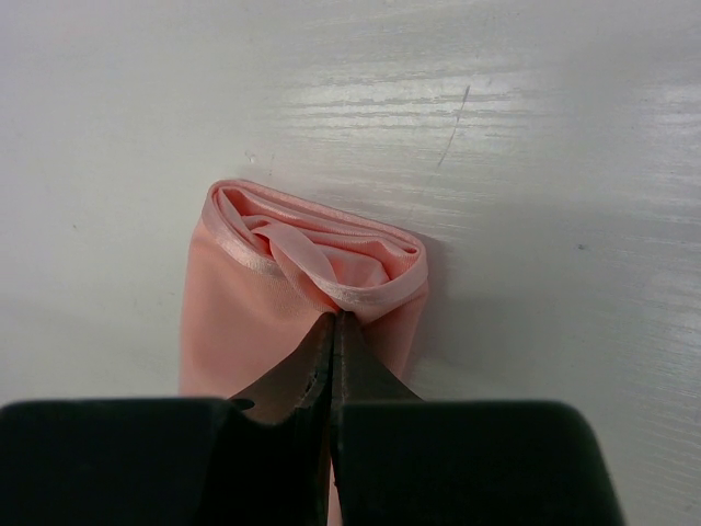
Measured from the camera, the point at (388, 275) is 0.137 metres away.
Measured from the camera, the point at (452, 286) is 0.134 metres away.
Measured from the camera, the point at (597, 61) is 0.101 metres away.
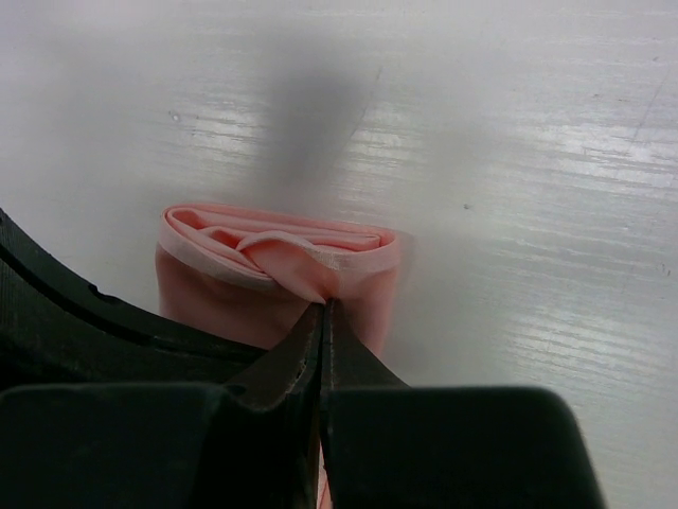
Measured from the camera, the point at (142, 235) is 0.173 metres away.
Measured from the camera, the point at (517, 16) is 0.121 metres away.
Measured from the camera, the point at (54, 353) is 0.072 metres away.
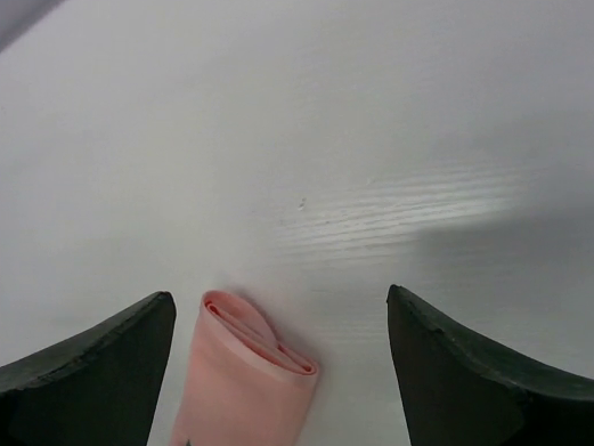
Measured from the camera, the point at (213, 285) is 0.291 metres away.
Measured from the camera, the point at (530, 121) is 0.181 metres away.
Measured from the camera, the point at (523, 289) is 0.187 metres away.
